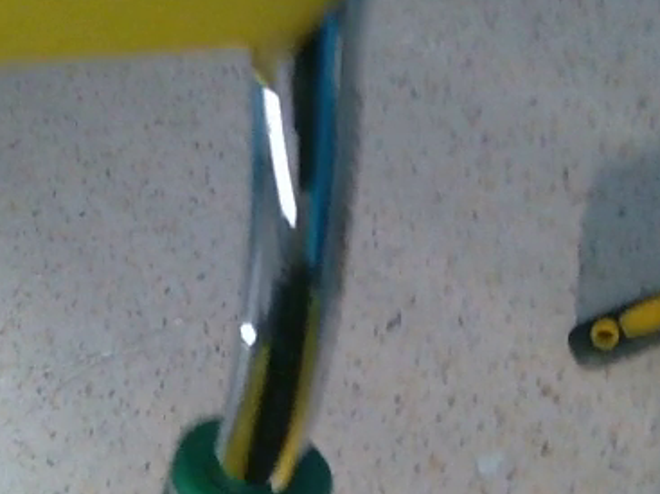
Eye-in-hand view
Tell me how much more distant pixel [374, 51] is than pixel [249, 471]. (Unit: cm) Roughly 26.4 centimeters.
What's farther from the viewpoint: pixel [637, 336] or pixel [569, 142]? Pixel [569, 142].
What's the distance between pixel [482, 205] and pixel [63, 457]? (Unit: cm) Roughly 21.4 centimeters.
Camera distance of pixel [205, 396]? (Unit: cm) Roughly 29.4 centimeters.
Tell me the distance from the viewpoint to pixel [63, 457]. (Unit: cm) Roughly 30.8 centimeters.
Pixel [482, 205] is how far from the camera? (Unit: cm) Roughly 28.2 centimeters.
